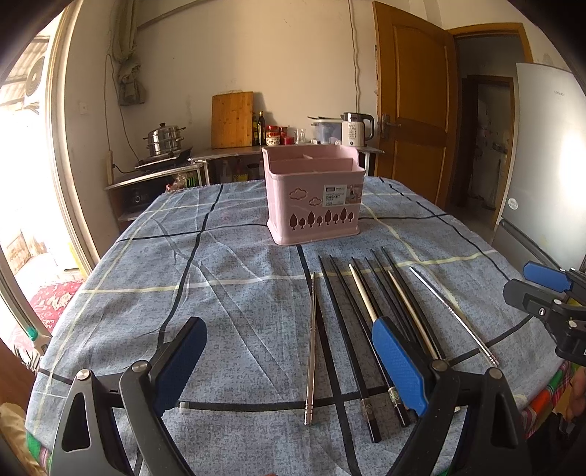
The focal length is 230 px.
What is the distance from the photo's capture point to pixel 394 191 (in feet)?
1.878

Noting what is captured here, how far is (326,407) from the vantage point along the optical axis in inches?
5.72

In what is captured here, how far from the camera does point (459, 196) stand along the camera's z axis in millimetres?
2515

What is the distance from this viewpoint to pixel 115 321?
0.686 ft

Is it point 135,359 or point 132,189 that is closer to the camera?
point 135,359

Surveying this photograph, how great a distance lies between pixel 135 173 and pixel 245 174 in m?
0.824

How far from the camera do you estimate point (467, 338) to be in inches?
6.97

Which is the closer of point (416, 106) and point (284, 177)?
point (284, 177)

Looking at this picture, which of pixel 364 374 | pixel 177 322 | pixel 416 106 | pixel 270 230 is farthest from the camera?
pixel 416 106

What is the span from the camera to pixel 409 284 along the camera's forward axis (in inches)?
10.13

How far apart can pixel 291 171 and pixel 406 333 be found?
0.274m

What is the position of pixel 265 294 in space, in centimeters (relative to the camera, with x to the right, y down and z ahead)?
(-2.8, 4.3, 25.3)

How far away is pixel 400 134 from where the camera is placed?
4.248 ft

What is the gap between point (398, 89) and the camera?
1098mm

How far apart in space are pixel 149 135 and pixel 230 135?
1.985ft

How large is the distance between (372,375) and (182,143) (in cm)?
188.2

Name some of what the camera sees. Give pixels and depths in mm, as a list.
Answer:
- chopsticks (370,311): 225 mm
- desk (227,293): 255 mm
- wooden cutting board (233,119): 1395 mm
- white kettle (357,128): 1171 mm
- steamer pot (165,141): 1171 mm
- pink basket (314,198): 321 mm

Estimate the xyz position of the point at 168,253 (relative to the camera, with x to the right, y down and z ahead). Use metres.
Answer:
(-0.201, -0.005, 0.332)
